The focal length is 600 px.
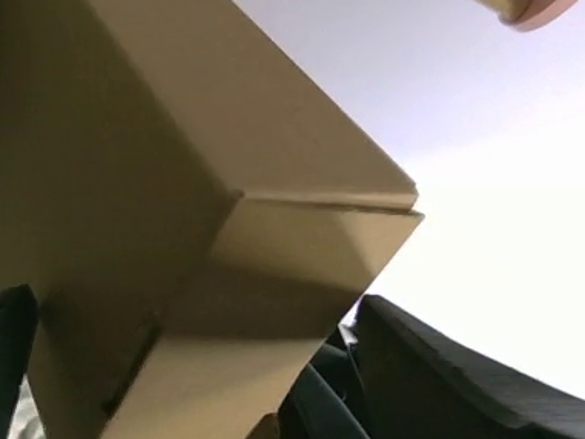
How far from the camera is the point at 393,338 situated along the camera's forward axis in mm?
120

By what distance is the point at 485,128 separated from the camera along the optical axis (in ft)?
2.785

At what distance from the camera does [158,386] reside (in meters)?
0.128

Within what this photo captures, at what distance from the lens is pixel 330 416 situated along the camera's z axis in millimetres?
209

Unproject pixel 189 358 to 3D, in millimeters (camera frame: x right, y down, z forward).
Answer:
(-22, 30, 128)

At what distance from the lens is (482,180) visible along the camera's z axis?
88.0 cm

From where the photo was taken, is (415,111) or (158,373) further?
(415,111)

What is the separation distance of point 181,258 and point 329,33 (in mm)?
717

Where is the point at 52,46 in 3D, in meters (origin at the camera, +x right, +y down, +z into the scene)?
(-0.061, -0.044, 0.148)

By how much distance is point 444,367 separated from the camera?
0.321ft

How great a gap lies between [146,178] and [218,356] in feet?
0.147

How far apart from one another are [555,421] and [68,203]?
111mm

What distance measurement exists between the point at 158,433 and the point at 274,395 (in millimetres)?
36

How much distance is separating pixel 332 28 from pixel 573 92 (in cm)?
33.3

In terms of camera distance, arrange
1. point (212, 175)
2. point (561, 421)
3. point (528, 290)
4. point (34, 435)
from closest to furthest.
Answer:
point (561, 421) → point (212, 175) → point (34, 435) → point (528, 290)

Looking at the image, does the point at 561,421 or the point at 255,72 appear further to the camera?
the point at 255,72

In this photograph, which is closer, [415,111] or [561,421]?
[561,421]

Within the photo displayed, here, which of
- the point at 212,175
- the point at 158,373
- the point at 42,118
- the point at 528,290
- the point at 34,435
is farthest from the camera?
the point at 528,290

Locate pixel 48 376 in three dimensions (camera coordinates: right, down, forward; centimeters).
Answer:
(-6.3, 4.1, 14.7)

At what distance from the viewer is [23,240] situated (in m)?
0.160

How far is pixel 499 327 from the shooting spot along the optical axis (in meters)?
0.987

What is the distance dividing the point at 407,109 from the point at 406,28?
105mm

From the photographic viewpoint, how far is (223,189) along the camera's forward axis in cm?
10.0
